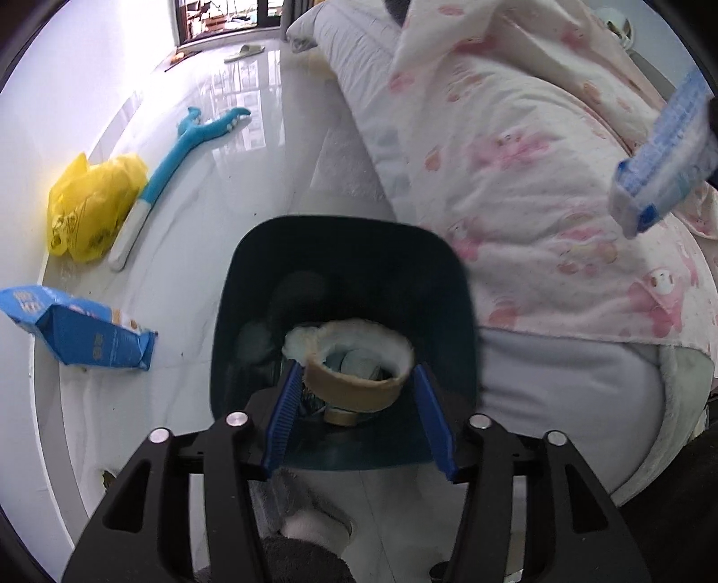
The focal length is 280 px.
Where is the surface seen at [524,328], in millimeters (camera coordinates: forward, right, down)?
(189, 133, 25)

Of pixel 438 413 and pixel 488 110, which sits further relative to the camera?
pixel 488 110

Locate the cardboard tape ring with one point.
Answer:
(359, 377)

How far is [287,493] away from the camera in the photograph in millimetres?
317

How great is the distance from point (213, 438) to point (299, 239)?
0.230 m

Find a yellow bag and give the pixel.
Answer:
[90, 206]

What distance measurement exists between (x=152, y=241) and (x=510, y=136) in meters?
0.702

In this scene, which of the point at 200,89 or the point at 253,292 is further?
the point at 200,89

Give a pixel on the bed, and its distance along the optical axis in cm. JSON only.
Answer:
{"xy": [539, 180], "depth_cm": 16.9}

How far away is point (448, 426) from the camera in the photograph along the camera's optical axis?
0.076 metres

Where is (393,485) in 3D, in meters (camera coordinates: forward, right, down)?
(0.413, 0.067, 0.343)

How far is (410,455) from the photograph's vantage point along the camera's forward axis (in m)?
0.201

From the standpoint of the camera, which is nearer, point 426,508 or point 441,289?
point 441,289

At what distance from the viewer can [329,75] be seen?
0.903 m

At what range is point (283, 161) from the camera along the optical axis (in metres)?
0.652

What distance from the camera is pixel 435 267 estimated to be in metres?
0.280

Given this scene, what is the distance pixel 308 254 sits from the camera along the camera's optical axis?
0.298m

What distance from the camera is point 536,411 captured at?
160mm

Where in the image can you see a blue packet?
(76, 332)

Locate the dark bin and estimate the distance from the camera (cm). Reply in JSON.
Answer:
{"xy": [453, 287], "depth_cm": 26.5}

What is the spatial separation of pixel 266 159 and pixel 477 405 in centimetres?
72.5

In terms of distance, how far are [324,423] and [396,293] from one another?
0.243m

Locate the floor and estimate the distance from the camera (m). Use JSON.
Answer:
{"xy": [189, 278], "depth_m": 0.499}
